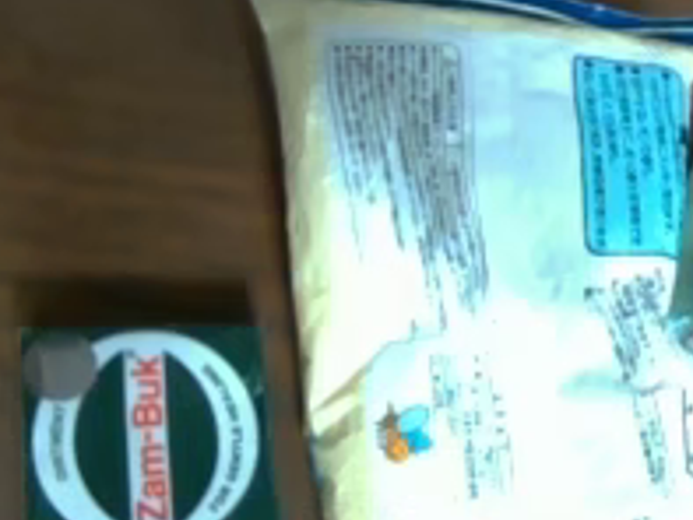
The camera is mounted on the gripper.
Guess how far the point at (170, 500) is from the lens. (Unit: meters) Roughly 0.300 meters.
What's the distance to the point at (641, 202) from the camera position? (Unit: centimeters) Roughly 29.0 centimeters.
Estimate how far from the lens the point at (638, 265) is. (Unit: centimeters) Roughly 28.8 centimeters.
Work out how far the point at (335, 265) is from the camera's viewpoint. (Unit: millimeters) Roughly 312 millimeters.
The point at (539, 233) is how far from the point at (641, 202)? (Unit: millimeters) Roughly 28 millimeters.
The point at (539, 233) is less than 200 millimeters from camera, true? No.
